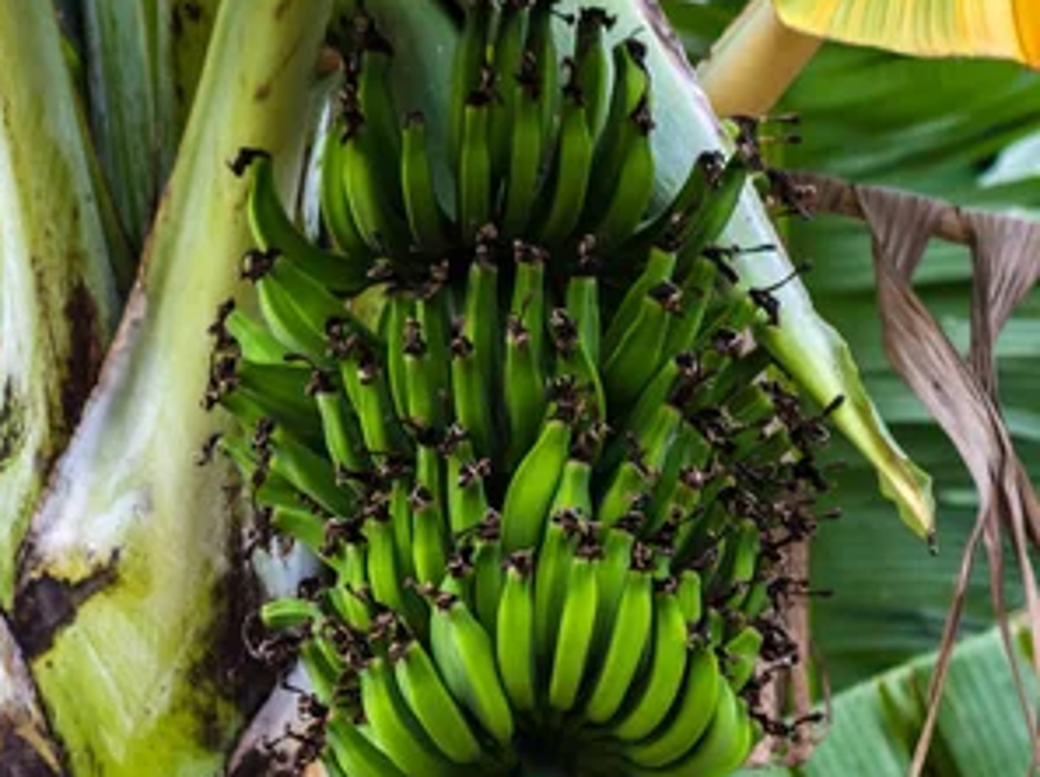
Question: From where this photo was taken, how far away is point (933, 5)? Report lengths in m. Answer in JSON.
Answer: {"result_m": 1.80}

Question: From where this photo was taken, how far away is the green banana at (625, 148)? Report lengths in m. Answer in JSON.
Answer: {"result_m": 2.02}

Question: From where this photo was taken, how far away is the leaf stem at (159, 435)? Report lengths in m. Answer in JSON.
Answer: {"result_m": 2.20}

Question: From where this photo was taken, how far away is point (614, 684)? Report lengths in m. Answer in JSON.
Answer: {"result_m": 1.90}

Question: From where this photo was taken, how far away is point (428, 565)? Report lengths in m. Answer in JSON.
Answer: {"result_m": 1.92}

